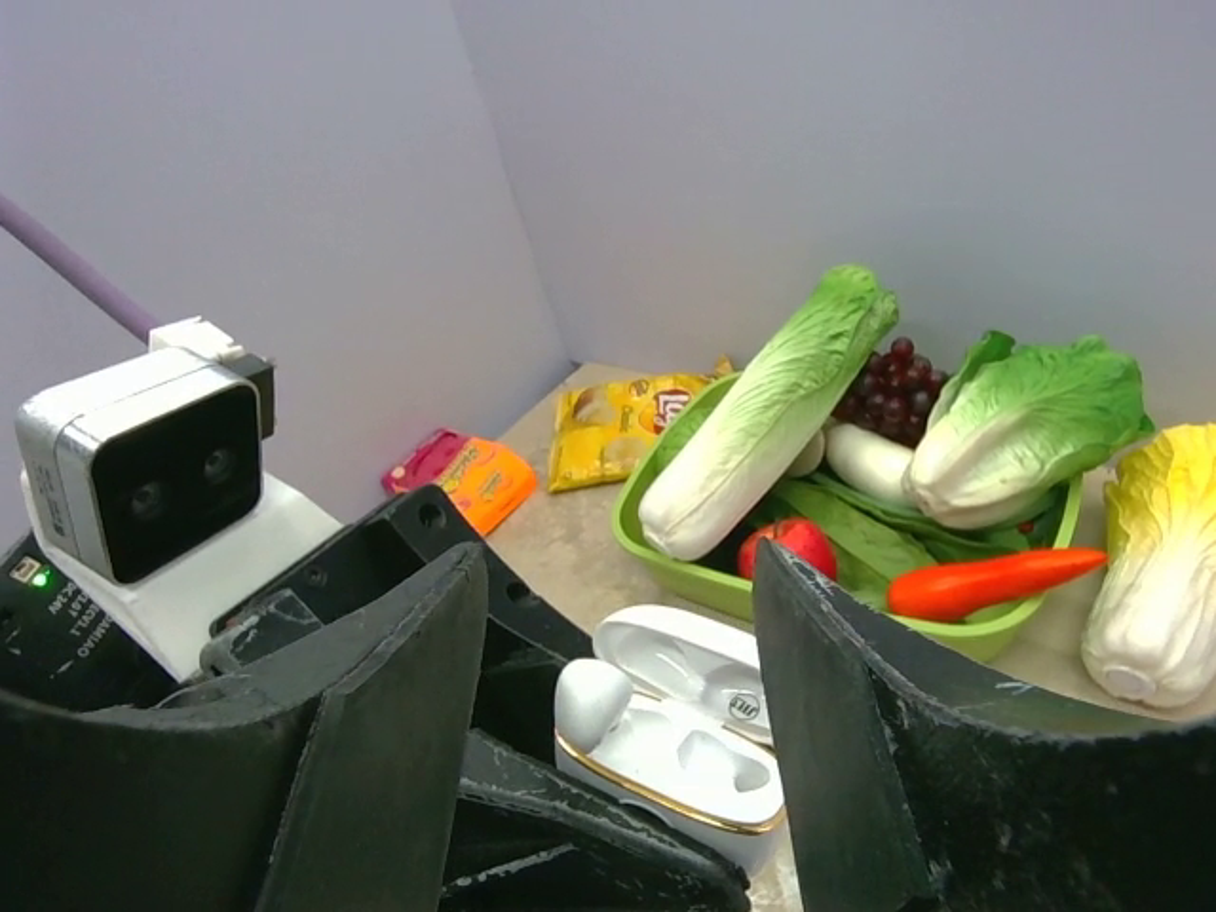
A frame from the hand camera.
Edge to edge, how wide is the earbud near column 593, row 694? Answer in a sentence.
The earbud near column 593, row 694 has a width of 1.5 centimeters.
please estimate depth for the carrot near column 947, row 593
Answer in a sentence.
The carrot near column 947, row 593 is at a depth of 51.1 centimeters.
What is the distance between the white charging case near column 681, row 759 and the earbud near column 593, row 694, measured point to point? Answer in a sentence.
From the white charging case near column 681, row 759 to the earbud near column 593, row 694 it is 2.3 centimeters.
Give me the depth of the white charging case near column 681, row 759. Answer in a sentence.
The white charging case near column 681, row 759 appears at a camera distance of 15.5 centimeters.
